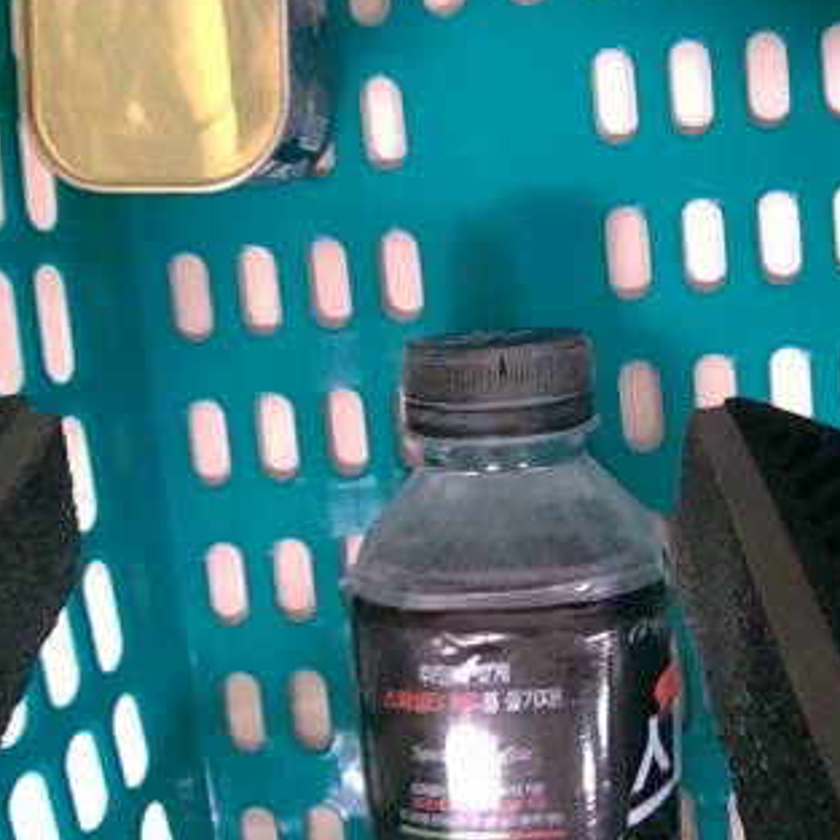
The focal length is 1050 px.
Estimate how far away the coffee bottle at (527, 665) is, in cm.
20.4
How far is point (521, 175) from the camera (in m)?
0.25
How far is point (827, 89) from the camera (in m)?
0.25
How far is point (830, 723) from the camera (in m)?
0.07
